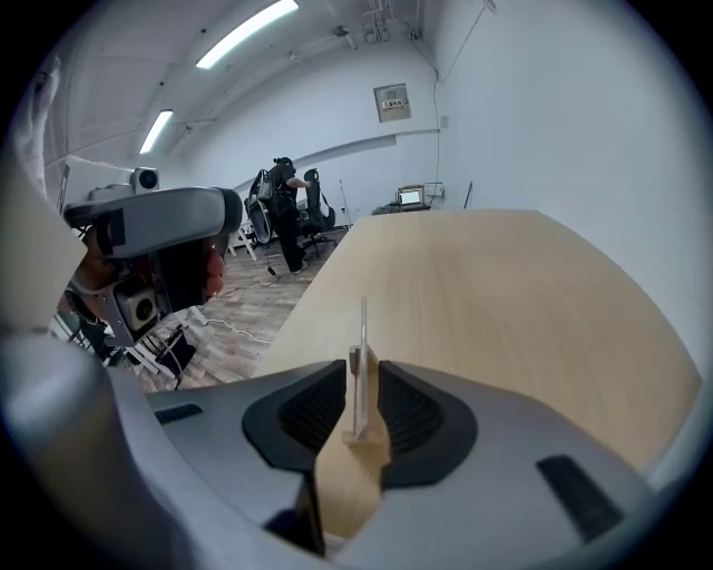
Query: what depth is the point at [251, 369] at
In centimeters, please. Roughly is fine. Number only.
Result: 108
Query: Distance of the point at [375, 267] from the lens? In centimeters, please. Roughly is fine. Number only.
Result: 43
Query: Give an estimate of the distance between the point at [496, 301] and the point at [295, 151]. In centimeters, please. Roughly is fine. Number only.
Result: 339
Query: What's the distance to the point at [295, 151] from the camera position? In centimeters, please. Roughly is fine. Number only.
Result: 238
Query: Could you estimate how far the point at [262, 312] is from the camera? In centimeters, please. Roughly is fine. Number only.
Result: 163
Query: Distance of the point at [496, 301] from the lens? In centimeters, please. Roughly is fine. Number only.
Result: 26
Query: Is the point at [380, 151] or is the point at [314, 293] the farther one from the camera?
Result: point at [380, 151]
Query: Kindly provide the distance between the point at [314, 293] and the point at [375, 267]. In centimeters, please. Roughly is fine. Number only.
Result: 17
